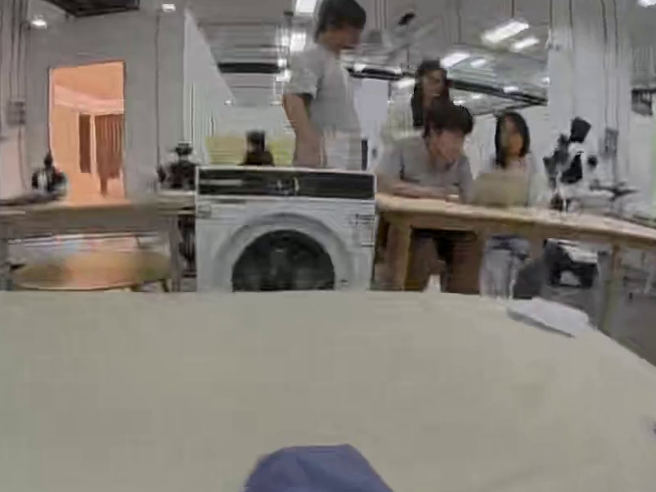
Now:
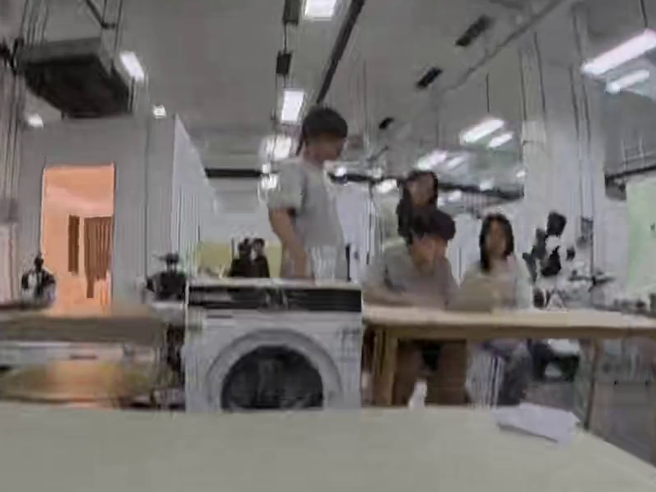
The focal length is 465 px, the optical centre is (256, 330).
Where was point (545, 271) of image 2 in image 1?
[566, 177]
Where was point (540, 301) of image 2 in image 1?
[558, 205]
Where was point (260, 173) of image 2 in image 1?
[275, 67]
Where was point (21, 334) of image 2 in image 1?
[33, 229]
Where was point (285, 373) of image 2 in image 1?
[298, 258]
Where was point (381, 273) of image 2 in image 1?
[396, 165]
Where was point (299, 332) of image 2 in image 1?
[311, 217]
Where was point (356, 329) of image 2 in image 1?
[368, 215]
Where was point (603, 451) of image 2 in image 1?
[614, 350]
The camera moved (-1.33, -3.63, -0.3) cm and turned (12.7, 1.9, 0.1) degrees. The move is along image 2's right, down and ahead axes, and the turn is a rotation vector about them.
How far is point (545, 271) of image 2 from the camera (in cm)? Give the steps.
Same point in image 1: (566, 177)
Lens distortion: too large to triangulate
Depth by eye: about 371.3 cm
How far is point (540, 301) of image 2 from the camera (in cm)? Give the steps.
Same point in image 1: (558, 205)
Lens distortion: too large to triangulate
Depth by eye: about 377.7 cm
